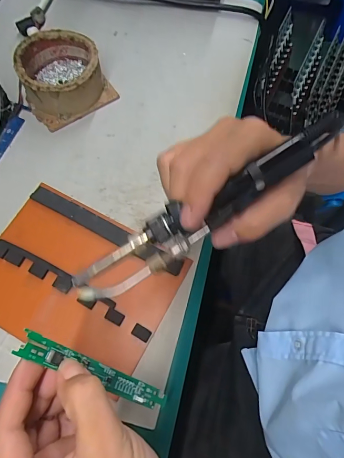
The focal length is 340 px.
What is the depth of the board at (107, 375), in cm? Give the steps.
Endpoints: (24, 343), (162, 404)
Physical size ≈ 9.6 cm
Apparent size = √((162 - 24)² + (404 - 343)²) = 151 px
Distance from the camera = focal length · physical size / apparent size = 340 · 9.6 / 151 = 21.6 cm
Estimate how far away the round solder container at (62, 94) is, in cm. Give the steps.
Endpoints: (40, 31), (81, 118)
Physical size ≈ 10.3 cm
Apparent size = √((81 - 40)² + (118 - 31)²) = 96 px
Distance from the camera = focal length · physical size / apparent size = 340 · 10.3 / 96 = 36.5 cm
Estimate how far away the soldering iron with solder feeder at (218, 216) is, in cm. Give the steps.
Endpoints: (79, 300), (335, 112)
Physical size ≈ 20.9 cm
Apparent size = √((335 - 79)² + (300 - 112)²) = 318 px
Distance from the camera = focal length · physical size / apparent size = 340 · 20.9 / 318 = 22.3 cm
